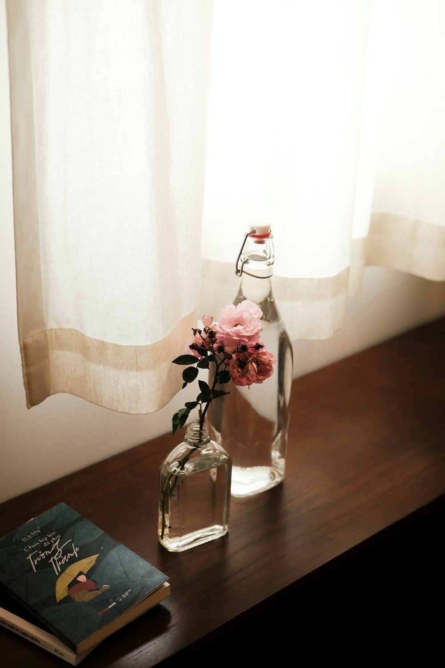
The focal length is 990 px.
If I drew a straight line from the metal clasp seen at [246, 259] to the small glass vase seen at [193, 492], how long would it be? Measure in cm. Reply in plain English.

The estimated distance from the small glass vase seen at [193, 492] to the metal clasp seen at [246, 259] is 25.4 cm.

What is the direct line distance between the glass bottle seen at [266, 399] and the surface at [216, 135]? Measure in cm. Reply in plain English.

The segment joining the glass bottle seen at [266, 399] and the surface at [216, 135] has a length of 29.8 cm.

Figure out whether the surface at [130, 177] or the glass bottle seen at [266, 399] is nearer the camera. Reply in plain English.

In this photo, of the glass bottle seen at [266, 399] and the surface at [130, 177], the one closer to the camera is the surface at [130, 177].

distance from camera to the small glass vase? Measure in cm. Reply in plain English.

The small glass vase sits 105.2 cm from the camera.

Which is the far one, the surface at [281, 131] or the surface at [47, 33]? Reply in plain English.

Measured from the camera, the farther of the surface at [281, 131] and the surface at [47, 33] is the surface at [281, 131].

What's the z-distance of the metal clasp seen at [246, 259] from the camera? Measure in cm. Reply in plain English.

The distance from the camera to the metal clasp seen at [246, 259] is 105.5 cm.

How far is the surface at [216, 135] from me, looking through this camera? Measure in cm. Reply in plain English.

Relative to the camera, the surface at [216, 135] sits at a depth of 107.5 cm.

